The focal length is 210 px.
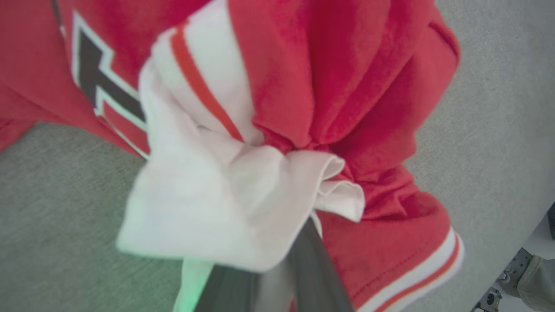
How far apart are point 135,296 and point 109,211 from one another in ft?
0.133

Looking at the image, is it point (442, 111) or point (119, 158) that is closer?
point (119, 158)

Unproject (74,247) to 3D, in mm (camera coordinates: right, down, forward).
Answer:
(-88, 43, 89)

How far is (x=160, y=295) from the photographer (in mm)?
95

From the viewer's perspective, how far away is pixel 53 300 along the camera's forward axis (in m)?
0.087

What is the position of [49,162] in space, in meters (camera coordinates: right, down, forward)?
(-0.100, 0.006, 0.089)

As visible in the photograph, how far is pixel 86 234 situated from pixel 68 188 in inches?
0.85

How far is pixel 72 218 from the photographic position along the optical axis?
0.293 feet

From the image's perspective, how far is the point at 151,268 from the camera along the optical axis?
94 millimetres

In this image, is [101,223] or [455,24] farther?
[455,24]

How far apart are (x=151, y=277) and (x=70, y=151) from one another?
67mm

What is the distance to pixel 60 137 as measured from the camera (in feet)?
0.297

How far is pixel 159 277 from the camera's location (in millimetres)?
94

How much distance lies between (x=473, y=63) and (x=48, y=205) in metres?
0.256

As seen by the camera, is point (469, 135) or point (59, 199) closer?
point (59, 199)

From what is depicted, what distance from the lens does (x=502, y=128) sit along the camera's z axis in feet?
0.475

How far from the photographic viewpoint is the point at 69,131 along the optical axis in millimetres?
91
